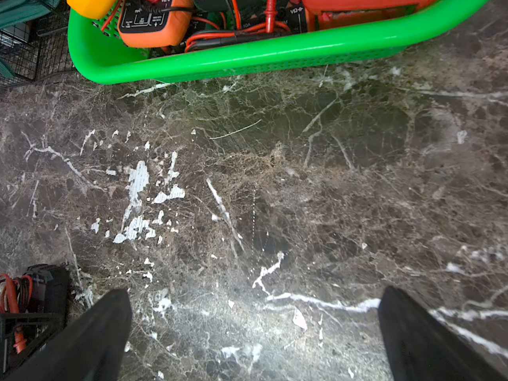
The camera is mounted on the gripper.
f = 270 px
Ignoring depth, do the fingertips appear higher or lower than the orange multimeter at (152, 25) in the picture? Lower.
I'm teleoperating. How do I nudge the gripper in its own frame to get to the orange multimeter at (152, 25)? Left by 100 mm; up by 77 mm; forward by 217 mm.
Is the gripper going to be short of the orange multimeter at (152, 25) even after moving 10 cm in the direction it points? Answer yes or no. Yes.
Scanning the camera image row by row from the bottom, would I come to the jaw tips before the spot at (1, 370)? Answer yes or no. No.
